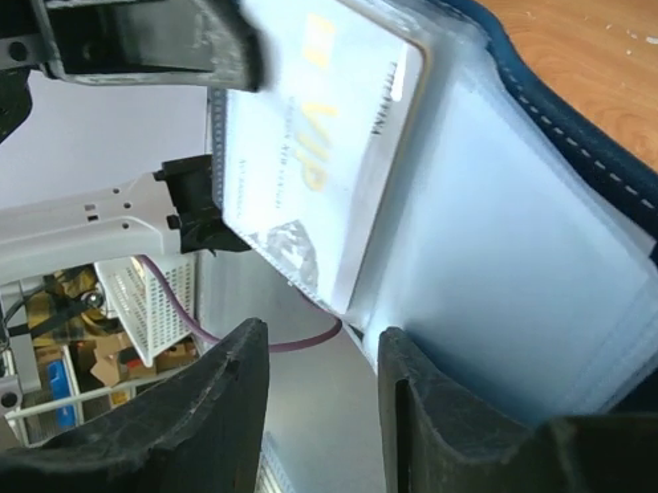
Compare the depth of the spot at (167, 8) and the spot at (434, 479); which is closer to the camera? Reply in plain English.
In the depth comparison of the spot at (167, 8) and the spot at (434, 479), the closer one is the spot at (434, 479).
How much more depth does the spot at (269, 288) have than the spot at (315, 244)? (in m) Reply in plain English.
With the spot at (315, 244) set to zero depth, the spot at (269, 288) sits at 0.588 metres.
closer one? the spot at (116, 57) / the spot at (235, 41)
Reply in plain English.
In the comparison between the spot at (116, 57) and the spot at (235, 41), the closer to the camera is the spot at (235, 41).
How far away does the spot at (453, 253) sit from the point where this was shot? (in m) Reply in plain English.
The spot at (453, 253) is at a depth of 0.128 metres.
